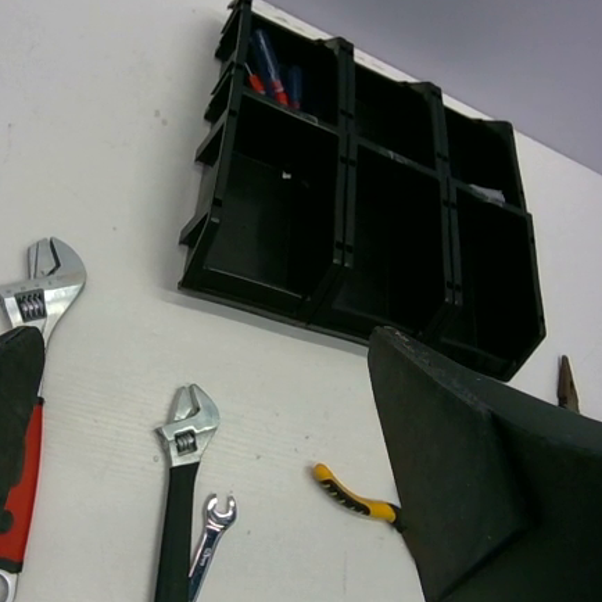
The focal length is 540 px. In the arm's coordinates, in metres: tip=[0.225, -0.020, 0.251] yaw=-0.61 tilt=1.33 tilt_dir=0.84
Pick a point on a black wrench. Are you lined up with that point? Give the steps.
Black wrench: pixel (182, 494)
Spot straight below the gripper: (61, 446)
Offset right in the image ≈ 0.088 m
Offset up in the image ≈ -0.031 m
Image right, in the arm's axes = (cos(yaw), sin(yaw)) = (cos(-0.61), sin(-0.61)) = (0.820, -0.573)
Image up, in the arm's axes = (-sin(yaw), cos(yaw)) = (0.573, 0.820)
Move = offset right × image right + offset up × image up = 0.088 × (0.820, -0.573) + (-0.031) × (0.573, 0.820) = (0.054, -0.076) m
New position = tip + move = (0.225, -0.020) + (0.054, -0.076) = (0.279, -0.096) m
Distance to move = √(0.054² + (-0.076)²) = 0.093 m
Lined up (within 0.02 m)? 0.093 ≥ 0.02, so no
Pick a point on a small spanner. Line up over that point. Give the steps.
Small spanner: pixel (211, 527)
Spot straight below the gripper: (61, 446)
Offset right in the image ≈ 0.113 m
Offset up in the image ≈ -0.053 m
Image right, in the arm's axes = (cos(yaw), sin(yaw)) = (cos(-0.61), sin(-0.61)) = (0.820, -0.573)
Image up, in the arm's axes = (-sin(yaw), cos(yaw)) = (0.573, 0.820)
Move = offset right × image right + offset up × image up = 0.113 × (0.820, -0.573) + (-0.053) × (0.573, 0.820) = (0.062, -0.108) m
New position = tip + move = (0.225, -0.020) + (0.062, -0.108) = (0.287, -0.128) m
Distance to move = √(0.062² + (-0.108)²) = 0.125 m
Lined up already (within 0.02 m)? 0.125 ≥ 0.02, so no
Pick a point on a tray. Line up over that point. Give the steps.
Tray: pixel (250, 291)
Spot straight below the gripper: (61, 446)
Offset right in the image ≈ 0.134 m
Offset up in the image ≈ 0.126 m
Image right, in the arm's axes = (cos(yaw), sin(yaw)) = (cos(-0.61), sin(-0.61)) = (0.820, -0.573)
Image up, in the arm's axes = (-sin(yaw), cos(yaw)) = (0.573, 0.820)
Move = offset right × image right + offset up × image up = 0.134 × (0.820, -0.573) + 0.126 × (0.573, 0.820) = (0.182, 0.027) m
New position = tip + move = (0.225, -0.020) + (0.182, 0.027) = (0.407, 0.007) m
Distance to move = √(0.182² + 0.027²) = 0.184 m
Lined up already (within 0.02 m)? 0.184 ≥ 0.02, so no
